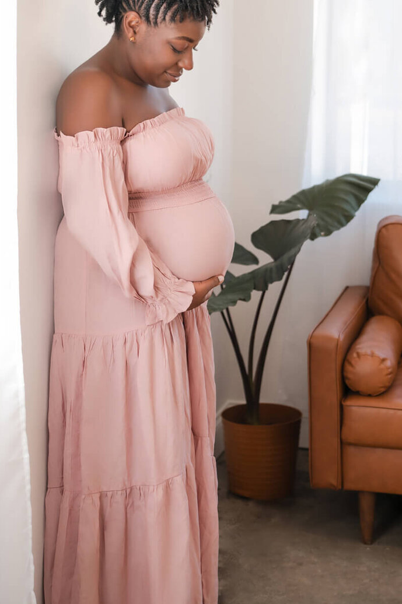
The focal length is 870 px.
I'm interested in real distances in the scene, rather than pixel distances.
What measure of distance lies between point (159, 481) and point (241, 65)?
1.88 metres

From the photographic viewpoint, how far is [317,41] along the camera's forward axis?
3.03 metres

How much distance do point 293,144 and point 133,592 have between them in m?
1.85

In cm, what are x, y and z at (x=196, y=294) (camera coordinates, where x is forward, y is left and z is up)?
(187, 1, 2)

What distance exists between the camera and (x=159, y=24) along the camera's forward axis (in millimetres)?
1721

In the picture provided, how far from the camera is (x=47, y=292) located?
73.2 inches

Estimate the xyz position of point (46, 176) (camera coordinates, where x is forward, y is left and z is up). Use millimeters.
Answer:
(1810, 324, 263)

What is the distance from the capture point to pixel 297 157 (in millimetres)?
3223

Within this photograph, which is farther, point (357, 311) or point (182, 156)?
point (357, 311)

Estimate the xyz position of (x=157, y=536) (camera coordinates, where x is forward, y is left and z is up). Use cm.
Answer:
(186, 9, -49)

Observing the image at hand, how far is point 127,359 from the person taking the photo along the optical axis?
1842mm

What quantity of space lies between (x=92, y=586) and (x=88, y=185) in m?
0.83

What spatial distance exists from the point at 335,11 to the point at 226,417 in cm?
146

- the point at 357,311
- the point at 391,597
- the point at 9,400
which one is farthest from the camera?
the point at 357,311

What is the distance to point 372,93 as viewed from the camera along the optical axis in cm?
301

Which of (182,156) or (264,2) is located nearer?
(182,156)

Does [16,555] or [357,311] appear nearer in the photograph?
[16,555]

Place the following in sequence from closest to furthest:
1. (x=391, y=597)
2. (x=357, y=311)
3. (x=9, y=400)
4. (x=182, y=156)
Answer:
(x=9, y=400) → (x=182, y=156) → (x=391, y=597) → (x=357, y=311)

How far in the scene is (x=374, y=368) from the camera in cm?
245

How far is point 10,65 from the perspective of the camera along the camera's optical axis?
144 centimetres

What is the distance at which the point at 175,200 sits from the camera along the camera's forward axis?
1.85 m

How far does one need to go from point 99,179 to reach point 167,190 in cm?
21

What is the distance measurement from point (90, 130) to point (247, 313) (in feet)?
5.76
